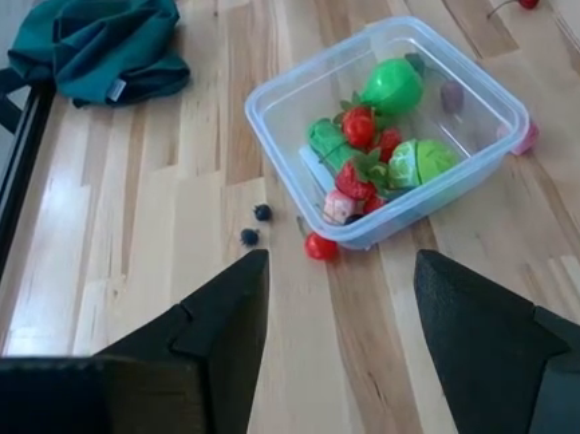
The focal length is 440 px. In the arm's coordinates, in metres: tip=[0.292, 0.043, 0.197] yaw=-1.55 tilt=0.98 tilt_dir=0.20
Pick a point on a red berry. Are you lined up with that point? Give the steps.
Red berry: pixel (324, 251)
Where the gripper would land if lowered vertically: (413, 407)
Offset right in the picture ≈ -0.051 m
Offset up in the picture ≈ 0.110 m
Picture right, in the arm's axes = (cos(yaw), sin(yaw)) = (cos(-1.55), sin(-1.55)) = (0.021, -1.000)
Picture up, in the arm's axes = (-sin(yaw), cos(yaw)) = (1.000, 0.021)
Move = offset right · picture right + offset up · picture up = -0.051 · (0.021, -1.000) + 0.110 · (1.000, 0.021) = (0.109, 0.053) m
Goal = tip + move = (0.292, 0.043) + (0.109, 0.053) = (0.401, 0.096) m
Length of the move = √(0.109² + 0.053²) = 0.121 m
Lined up (within 0.02 m)? 0.121 ≥ 0.02, so no
